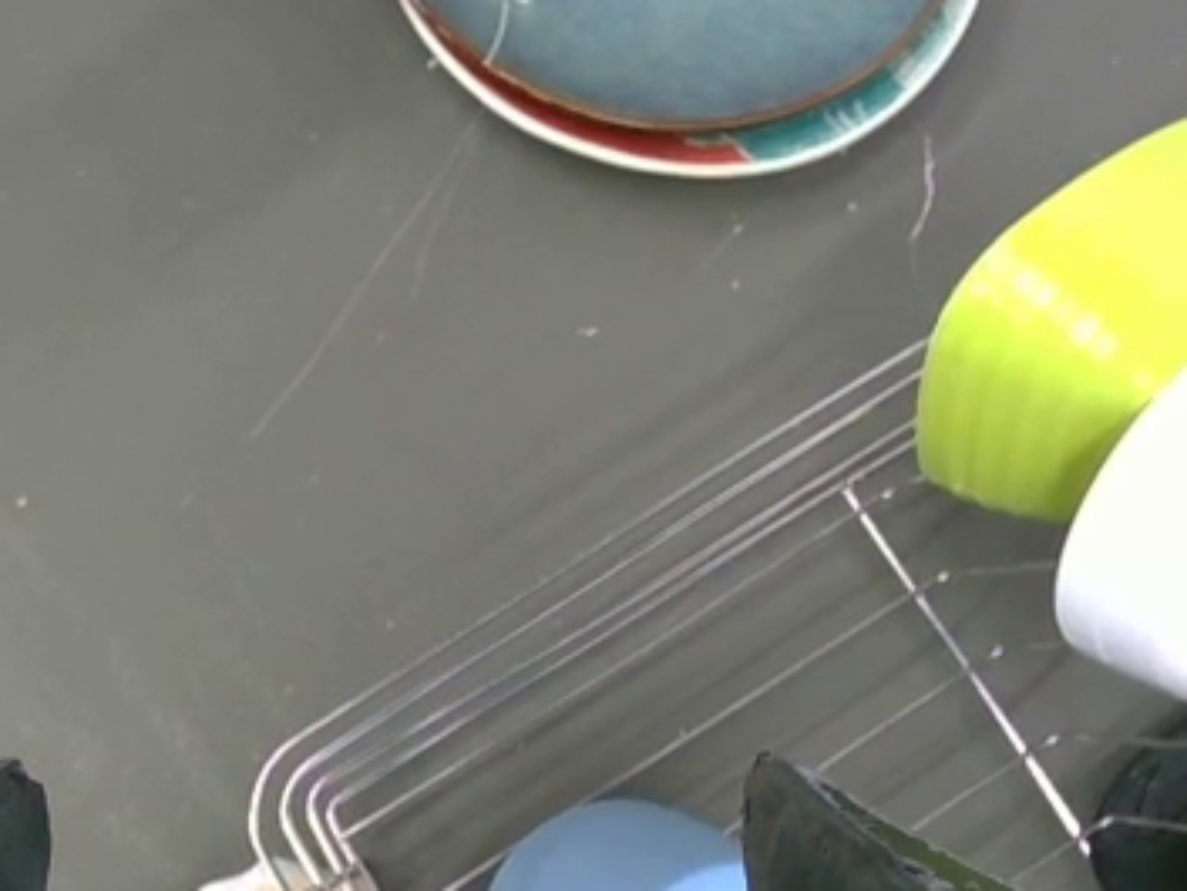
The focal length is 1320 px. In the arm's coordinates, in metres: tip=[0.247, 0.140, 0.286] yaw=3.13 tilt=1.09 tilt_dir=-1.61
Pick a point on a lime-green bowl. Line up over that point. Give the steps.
Lime-green bowl: pixel (1171, 240)
Spot straight below the gripper: (349, 858)
Offset right in the picture ~ 0.188 m
Offset up in the picture ~ 0.141 m
Picture right, in the arm's axes = (cos(yaw), sin(yaw)) = (cos(3.13), sin(3.13)) = (-1.000, 0.012)
Picture up, in the arm's axes = (-sin(yaw), cos(yaw)) = (-0.012, -1.000)
Move = offset right * picture right + offset up * picture up = 0.188 * (-1.000, 0.012) + 0.141 * (-0.012, -1.000) = (-0.190, -0.139) m
Target = tip + move = (0.247, 0.140) + (-0.190, -0.139) = (0.057, 0.001) m
Distance to move = sqrt((-0.190)**2 + (-0.139)**2) = 0.235 m
Lined up already (within 0.02 m)? 0.235 >= 0.02, so no
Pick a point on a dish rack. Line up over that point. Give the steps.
Dish rack: pixel (818, 610)
Spot straight below the gripper: (349, 858)
Offset right in the picture ~ 0.153 m
Offset up in the picture ~ 0.083 m
Picture right, in the arm's axes = (cos(yaw), sin(yaw)) = (cos(3.13), sin(3.13)) = (-1.000, 0.012)
Picture up, in the arm's axes = (-sin(yaw), cos(yaw)) = (-0.012, -1.000)
Move = offset right * picture right + offset up * picture up = 0.153 * (-1.000, 0.012) + 0.083 * (-0.012, -1.000) = (-0.154, -0.081) m
Target = tip + move = (0.247, 0.140) + (-0.154, -0.081) = (0.093, 0.059) m
Distance to move = sqrt((-0.154)**2 + (-0.081)**2) = 0.174 m
Lined up already (within 0.02 m)? 0.174 >= 0.02, so no
